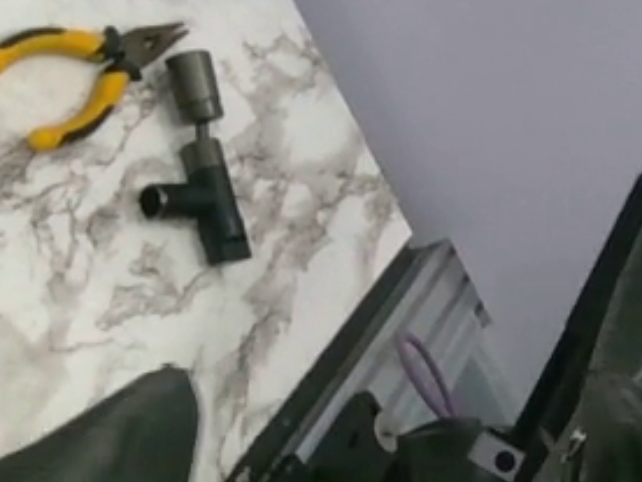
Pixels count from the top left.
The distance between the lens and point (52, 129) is 48.0 centimeters.
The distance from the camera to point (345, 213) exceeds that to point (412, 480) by 21.7 centimeters.
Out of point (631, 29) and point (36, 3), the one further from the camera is point (631, 29).
